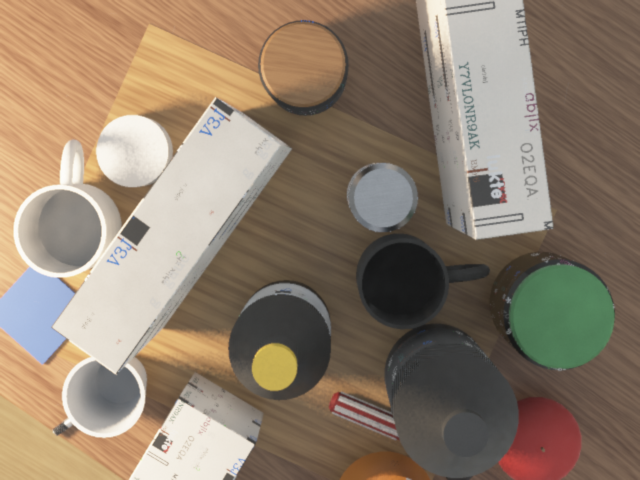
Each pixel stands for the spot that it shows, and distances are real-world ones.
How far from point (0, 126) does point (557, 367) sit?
510 millimetres

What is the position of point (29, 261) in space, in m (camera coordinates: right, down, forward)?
(-0.230, 0.017, 1.309)

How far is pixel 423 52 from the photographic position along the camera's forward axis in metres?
1.390

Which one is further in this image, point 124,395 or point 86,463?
point 86,463

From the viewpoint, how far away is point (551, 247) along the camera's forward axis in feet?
4.609

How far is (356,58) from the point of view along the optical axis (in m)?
1.398

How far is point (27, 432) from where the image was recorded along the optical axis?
2.187 metres

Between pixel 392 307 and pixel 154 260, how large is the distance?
350mm

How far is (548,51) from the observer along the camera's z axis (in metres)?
1.397

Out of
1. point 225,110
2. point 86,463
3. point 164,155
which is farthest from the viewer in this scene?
point 86,463

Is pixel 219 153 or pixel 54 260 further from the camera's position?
pixel 54 260

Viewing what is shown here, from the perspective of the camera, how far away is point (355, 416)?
54.81 inches

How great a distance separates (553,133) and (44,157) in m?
0.431

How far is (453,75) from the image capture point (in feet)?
3.663

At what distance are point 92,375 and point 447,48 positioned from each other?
1.477ft

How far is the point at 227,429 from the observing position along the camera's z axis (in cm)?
125.5

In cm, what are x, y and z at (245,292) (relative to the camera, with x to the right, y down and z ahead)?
(-6.3, 4.5, 140.7)
